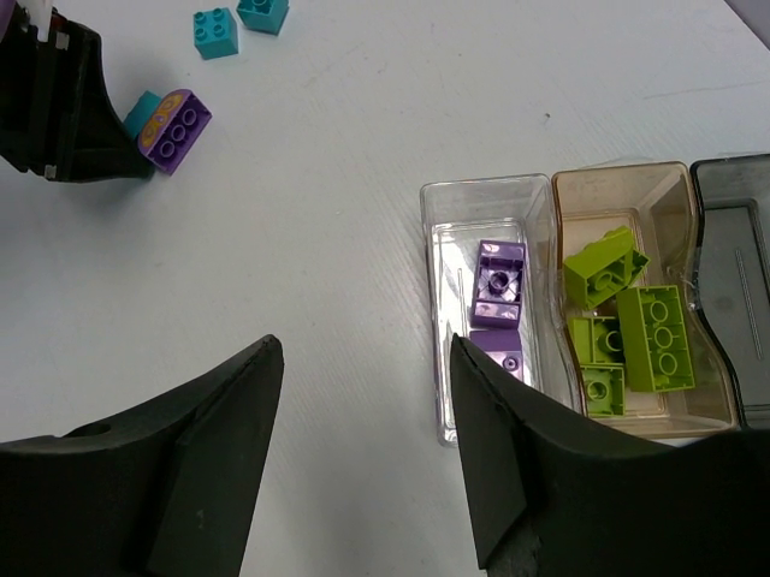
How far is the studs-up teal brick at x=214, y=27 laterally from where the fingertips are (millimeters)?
140 millimeters to the left
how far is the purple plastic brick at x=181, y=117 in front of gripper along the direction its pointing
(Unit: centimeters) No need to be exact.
27 centimeters
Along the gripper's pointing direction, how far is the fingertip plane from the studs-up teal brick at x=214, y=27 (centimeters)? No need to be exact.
34 centimeters
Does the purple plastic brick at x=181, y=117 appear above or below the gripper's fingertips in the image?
above
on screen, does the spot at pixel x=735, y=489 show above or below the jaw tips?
below
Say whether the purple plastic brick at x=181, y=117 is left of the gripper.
yes
